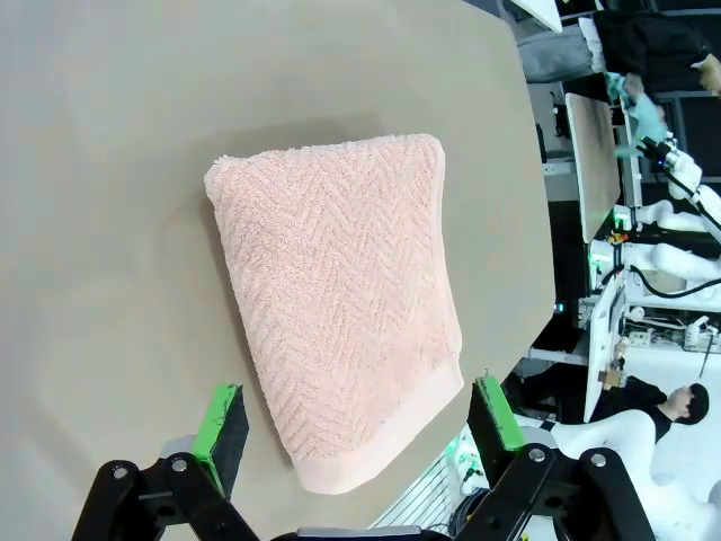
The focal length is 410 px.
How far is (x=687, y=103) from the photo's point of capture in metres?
2.720

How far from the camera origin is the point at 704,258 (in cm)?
130.6

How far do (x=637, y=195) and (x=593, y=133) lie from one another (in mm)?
2338

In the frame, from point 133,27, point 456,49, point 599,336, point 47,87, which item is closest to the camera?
point 47,87

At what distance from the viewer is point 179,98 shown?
0.236m

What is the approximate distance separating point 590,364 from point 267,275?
183.1cm

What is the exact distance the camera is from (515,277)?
631 millimetres

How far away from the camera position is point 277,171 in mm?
230

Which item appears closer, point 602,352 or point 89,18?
point 89,18

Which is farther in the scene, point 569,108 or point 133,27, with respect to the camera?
point 569,108

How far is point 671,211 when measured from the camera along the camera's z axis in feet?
6.122

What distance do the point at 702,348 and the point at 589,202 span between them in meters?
3.330

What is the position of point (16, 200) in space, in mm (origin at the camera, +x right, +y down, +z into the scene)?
(-190, -42, 166)

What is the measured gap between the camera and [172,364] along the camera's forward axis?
9.61 inches

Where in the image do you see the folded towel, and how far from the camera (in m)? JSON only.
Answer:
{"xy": [339, 306], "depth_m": 0.266}

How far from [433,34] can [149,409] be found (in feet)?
1.648

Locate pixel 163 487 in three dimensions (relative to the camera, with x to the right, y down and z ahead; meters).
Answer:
(-0.051, 0.055, 0.088)

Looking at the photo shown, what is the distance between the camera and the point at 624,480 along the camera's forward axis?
78mm
